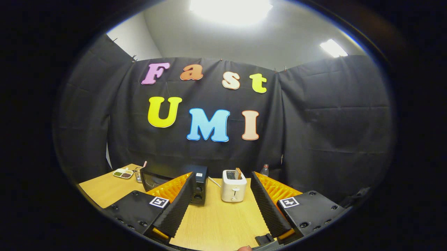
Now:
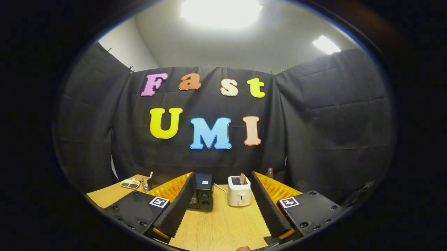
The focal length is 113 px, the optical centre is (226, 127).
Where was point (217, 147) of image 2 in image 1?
[214, 139]
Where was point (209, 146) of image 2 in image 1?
[205, 138]
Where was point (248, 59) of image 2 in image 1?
[253, 55]
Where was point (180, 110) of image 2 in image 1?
[179, 99]
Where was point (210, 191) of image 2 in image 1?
[203, 184]
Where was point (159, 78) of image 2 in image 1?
[161, 68]
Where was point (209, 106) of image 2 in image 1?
[209, 97]
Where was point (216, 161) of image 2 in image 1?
[212, 154]
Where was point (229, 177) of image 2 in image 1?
[224, 171]
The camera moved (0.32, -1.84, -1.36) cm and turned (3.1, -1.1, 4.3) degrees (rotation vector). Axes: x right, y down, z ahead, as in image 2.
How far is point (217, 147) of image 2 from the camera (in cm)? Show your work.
Match in image 1: (214, 139)
Lens distortion: small
Corrected for the turn = (214, 139) rotated by (-3.1, 1.1, -4.3) degrees = (217, 146)
Parallax in y = 146 - 147 = -1 px, too small to triangulate
Depth by eye ~ 96.0 cm
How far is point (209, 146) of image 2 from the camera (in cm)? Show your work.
Match in image 1: (205, 138)
Lens distortion: small
Corrected for the turn = (205, 138) rotated by (-3.1, 1.1, -4.3) degrees = (208, 146)
Parallax in x = 208 - 209 = -1 px, too small to triangulate
Depth by eye ~ 94.6 cm
